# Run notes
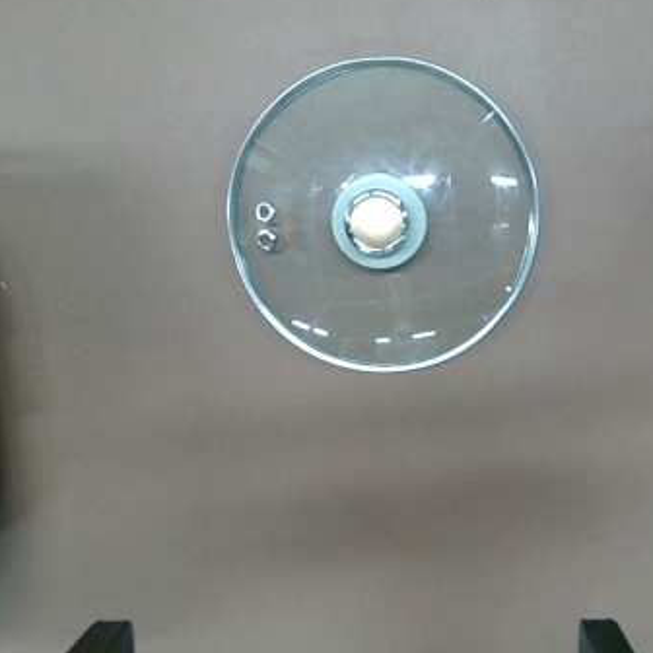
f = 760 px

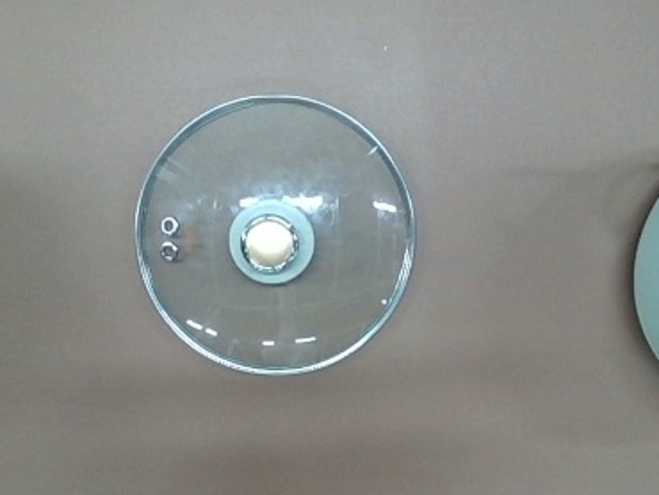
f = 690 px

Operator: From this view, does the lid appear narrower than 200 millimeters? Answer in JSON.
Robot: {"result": false}
